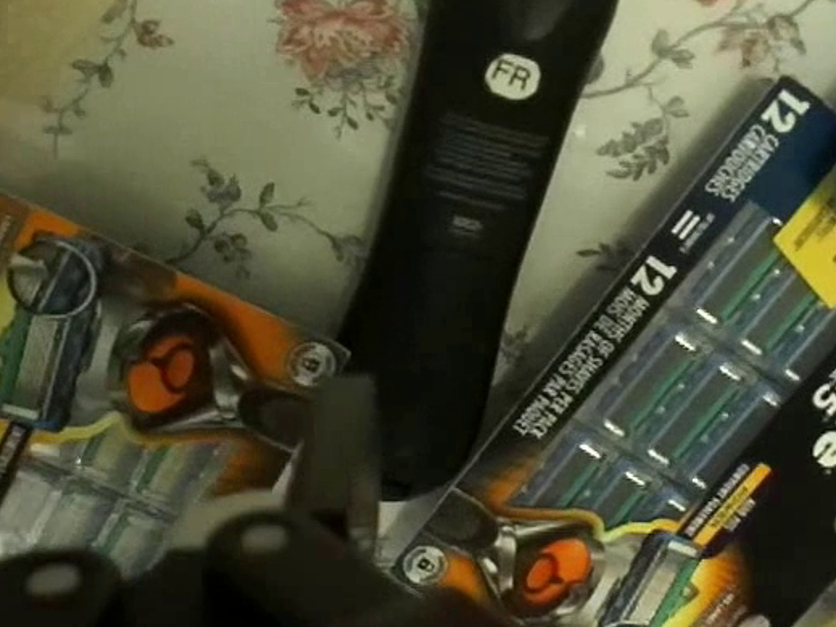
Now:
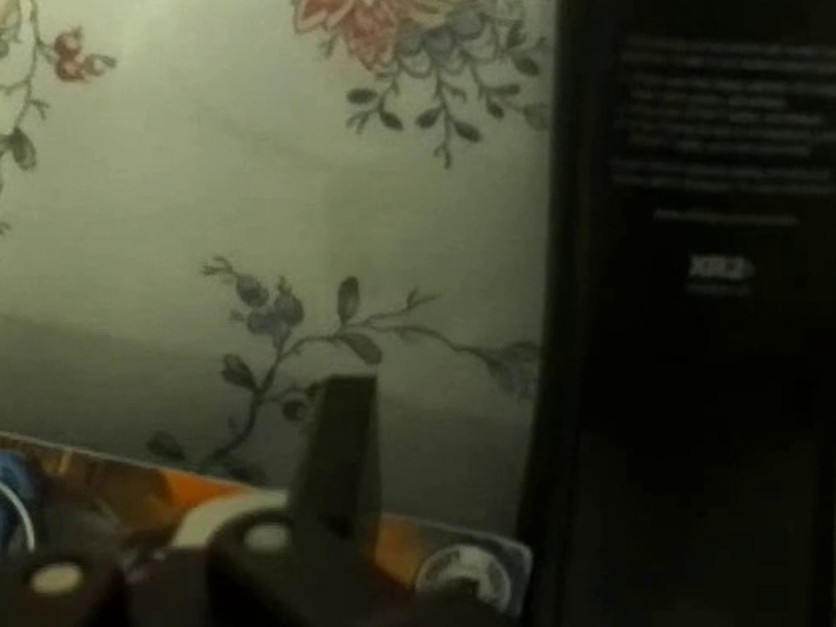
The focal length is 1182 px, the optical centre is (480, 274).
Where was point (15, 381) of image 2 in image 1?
[66, 198]
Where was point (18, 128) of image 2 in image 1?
[106, 62]
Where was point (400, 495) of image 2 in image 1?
[270, 302]
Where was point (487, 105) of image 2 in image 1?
[366, 113]
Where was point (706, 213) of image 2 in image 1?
[464, 196]
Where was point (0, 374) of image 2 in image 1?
[58, 192]
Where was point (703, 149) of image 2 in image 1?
[469, 167]
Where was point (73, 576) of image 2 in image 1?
on the gripper
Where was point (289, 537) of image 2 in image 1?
on the gripper
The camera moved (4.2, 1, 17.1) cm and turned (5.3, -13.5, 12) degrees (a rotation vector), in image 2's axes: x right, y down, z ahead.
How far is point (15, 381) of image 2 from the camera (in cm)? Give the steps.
Same point in image 1: (66, 198)
Lens distortion: small
With the camera's turn undone = (66, 198) rotated by (-5.3, 13.5, -12) degrees = (363, 363)
Parallax in x = 363 - 15 = 348 px
Pixels from centre = 363 - 480 = -117 px
Depth = (focal length · move right - pixels from centre · move ahead) / parallax = (1182 · 4.2 - (-117) · 17.1) / 348 = (4964.4 - (-2000.7)) / 348 = 6965.1 / 348 = 20.0 cm
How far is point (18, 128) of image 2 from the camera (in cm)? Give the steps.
Same point in image 1: (106, 62)
Lens distortion: small
With the camera's turn undone = (106, 62) rotated by (-5.3, 13.5, -12) degrees = (374, 230)
Parallax in x = 374 - 18 = 356 px
Pixels from centre = 374 - 480 = -106 px
Depth = (focal length · move right - pixels from centre · move ahead) / parallax = (1182 · 4.2 - (-106) · 17.1) / 356 = (4964.4 - (-1812.6)) / 356 = 6777 / 356 = 19.0 cm
